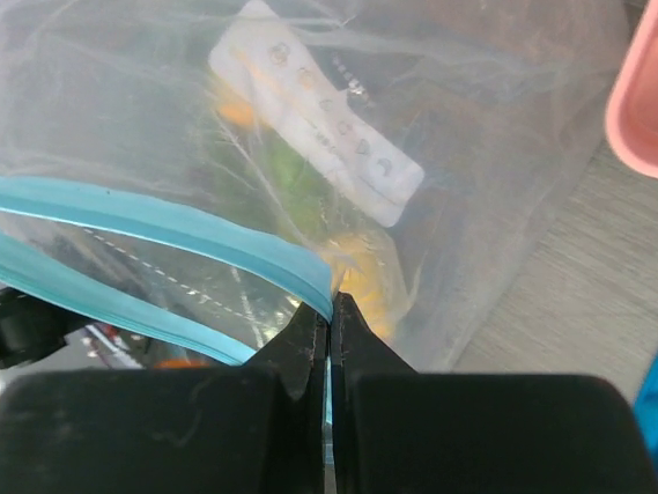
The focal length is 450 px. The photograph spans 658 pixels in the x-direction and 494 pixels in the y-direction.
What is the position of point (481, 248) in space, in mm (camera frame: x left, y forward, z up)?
(-114, 334, -1)

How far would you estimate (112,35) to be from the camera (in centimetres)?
37.8

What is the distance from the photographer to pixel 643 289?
28.7 centimetres

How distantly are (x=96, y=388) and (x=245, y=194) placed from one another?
319mm

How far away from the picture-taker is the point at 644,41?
18.7 centimetres

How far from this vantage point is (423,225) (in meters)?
0.345

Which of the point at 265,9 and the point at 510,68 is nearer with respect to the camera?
the point at 510,68

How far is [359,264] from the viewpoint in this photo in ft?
1.137

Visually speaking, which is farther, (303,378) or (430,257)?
(430,257)

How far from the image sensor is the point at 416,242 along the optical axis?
34.9cm

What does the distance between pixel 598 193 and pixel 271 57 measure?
0.253 meters

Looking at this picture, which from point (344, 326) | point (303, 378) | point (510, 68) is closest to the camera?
point (303, 378)

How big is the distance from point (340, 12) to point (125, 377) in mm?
349

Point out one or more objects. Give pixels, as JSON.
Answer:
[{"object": "zipper", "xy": [142, 216]}]

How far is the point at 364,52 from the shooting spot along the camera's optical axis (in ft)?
1.078

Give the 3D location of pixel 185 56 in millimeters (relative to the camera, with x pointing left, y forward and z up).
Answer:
(116, 367, 155)

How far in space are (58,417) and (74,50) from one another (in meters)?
0.437

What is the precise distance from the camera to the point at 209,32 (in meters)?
0.360
